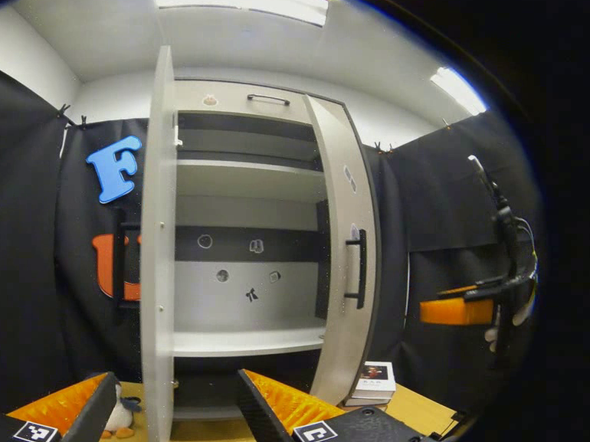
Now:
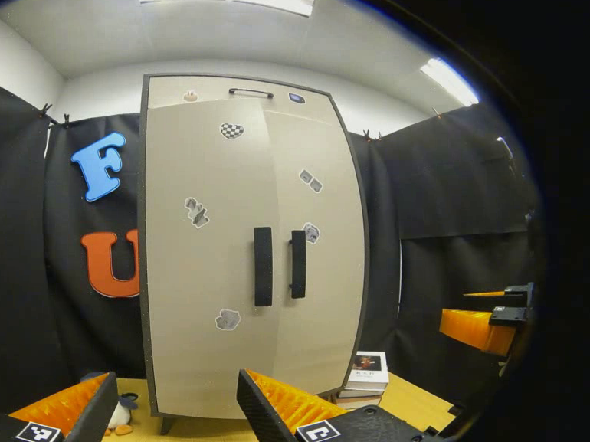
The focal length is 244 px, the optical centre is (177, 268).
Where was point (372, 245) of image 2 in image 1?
[381, 257]
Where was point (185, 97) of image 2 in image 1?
[205, 101]
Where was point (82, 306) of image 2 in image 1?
[88, 307]
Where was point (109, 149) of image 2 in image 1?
[125, 152]
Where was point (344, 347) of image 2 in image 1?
[350, 355]
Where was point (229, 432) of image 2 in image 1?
[233, 438]
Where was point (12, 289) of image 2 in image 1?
[19, 285]
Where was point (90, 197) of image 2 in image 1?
[103, 198]
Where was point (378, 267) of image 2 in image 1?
[386, 279]
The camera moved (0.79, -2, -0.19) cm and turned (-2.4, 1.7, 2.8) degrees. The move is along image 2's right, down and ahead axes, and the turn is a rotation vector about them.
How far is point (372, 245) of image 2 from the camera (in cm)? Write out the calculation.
Same point in image 1: (381, 257)
Lens distortion: too large to triangulate
Depth by eye ≈ 84.8 cm
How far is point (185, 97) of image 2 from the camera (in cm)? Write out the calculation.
Same point in image 1: (205, 101)
Lens distortion: too large to triangulate
Depth by eye ≈ 42.5 cm
